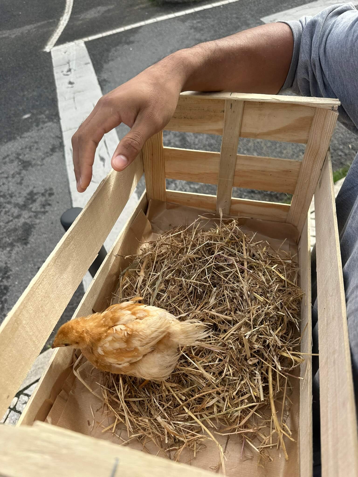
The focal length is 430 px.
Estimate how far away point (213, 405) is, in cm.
52.7
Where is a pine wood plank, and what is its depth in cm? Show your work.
Pixel: (82, 311)
Endpoints: (25, 423), (145, 192)
Apparent size = √((145 - 25)² + (423 - 192)²) = 260 px
Physical size ≈ 31.7 cm
Depth = focal length × physical size / apparent size = 430 × 31.7 / 260 = 52.4 cm
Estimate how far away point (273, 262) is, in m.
0.649
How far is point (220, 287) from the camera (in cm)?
61.3
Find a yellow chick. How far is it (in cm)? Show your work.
Pixel: (132, 340)
Endpoints: (56, 337), (206, 335)
Apparent size = √((206 - 56)² + (337 - 335)²) = 150 px
Physical size ≈ 17.7 cm
Depth = focal length × physical size / apparent size = 430 × 17.7 / 150 = 50.7 cm
